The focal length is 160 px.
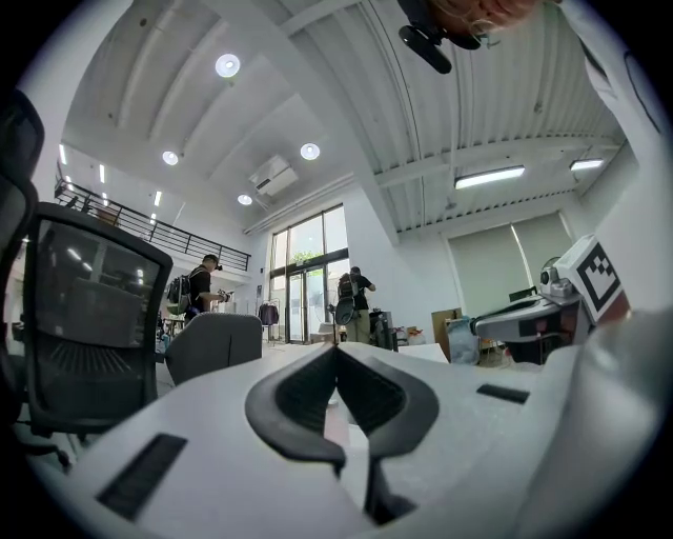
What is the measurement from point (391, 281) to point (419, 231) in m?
1.411

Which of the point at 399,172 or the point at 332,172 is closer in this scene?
the point at 399,172

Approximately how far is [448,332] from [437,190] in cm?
249.7

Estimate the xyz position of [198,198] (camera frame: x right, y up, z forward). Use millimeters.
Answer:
(-4768, 2365, 4225)

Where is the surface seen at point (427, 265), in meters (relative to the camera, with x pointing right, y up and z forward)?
(2.082, 0.014, 3.299)

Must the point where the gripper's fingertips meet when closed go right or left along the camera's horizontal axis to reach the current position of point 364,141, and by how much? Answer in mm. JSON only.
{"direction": "right", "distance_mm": 329}

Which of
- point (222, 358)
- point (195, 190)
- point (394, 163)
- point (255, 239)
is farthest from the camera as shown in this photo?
point (255, 239)

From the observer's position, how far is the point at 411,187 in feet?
7.554

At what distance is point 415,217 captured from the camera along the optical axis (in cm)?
311.0

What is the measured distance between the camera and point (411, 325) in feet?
10.277

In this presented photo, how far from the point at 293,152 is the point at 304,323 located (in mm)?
5318

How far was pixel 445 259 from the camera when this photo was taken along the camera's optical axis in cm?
315.1

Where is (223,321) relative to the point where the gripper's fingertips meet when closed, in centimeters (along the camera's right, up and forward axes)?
(-44.7, -16.3, 41.7)

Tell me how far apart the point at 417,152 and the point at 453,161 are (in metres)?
0.493

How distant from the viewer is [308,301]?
16.217 ft

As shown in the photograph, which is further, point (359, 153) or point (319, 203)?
point (319, 203)

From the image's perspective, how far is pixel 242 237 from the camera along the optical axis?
5.992m

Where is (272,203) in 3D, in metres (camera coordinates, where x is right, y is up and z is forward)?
(-2.510, 2.516, 5.858)

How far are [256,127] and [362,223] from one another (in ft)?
13.065

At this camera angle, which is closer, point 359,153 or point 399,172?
point 359,153

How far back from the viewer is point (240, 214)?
5826 mm

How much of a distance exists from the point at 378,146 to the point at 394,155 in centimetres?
27.1

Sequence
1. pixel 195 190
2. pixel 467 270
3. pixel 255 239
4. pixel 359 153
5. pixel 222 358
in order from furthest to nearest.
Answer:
pixel 255 239 → pixel 195 190 → pixel 467 270 → pixel 359 153 → pixel 222 358

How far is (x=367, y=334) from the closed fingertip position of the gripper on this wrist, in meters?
2.651

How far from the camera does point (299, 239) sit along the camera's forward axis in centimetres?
577.0

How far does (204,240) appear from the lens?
4.561 meters

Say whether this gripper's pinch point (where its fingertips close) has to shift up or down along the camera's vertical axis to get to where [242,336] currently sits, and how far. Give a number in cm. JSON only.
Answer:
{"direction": "down", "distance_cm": 24.5}
